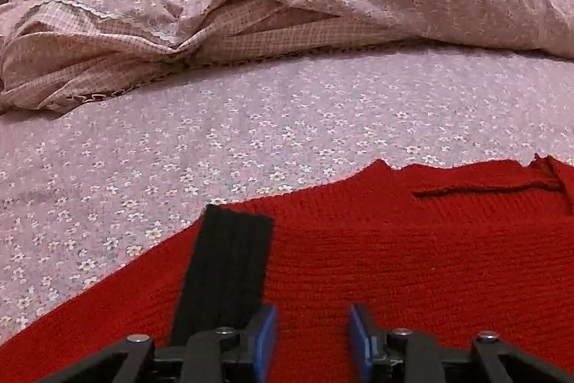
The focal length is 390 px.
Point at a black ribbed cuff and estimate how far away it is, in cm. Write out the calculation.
Pixel: (231, 260)
Edges: (185, 273), (263, 288)
Size in the image = √((263 − 185)² + (288 − 273)²) = 79 px
Physical size ≈ 3.6 cm
Distance = focal length × physical size / size in the image = 390 × 3.6 / 79 = 17.8 cm
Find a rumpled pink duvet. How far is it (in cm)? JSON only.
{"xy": [314, 0], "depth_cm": 44.1}
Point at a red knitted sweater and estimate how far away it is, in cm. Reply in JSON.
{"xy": [445, 271], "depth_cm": 17.6}
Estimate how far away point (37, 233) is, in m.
0.240
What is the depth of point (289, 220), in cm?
21.8
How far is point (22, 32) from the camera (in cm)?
38.7
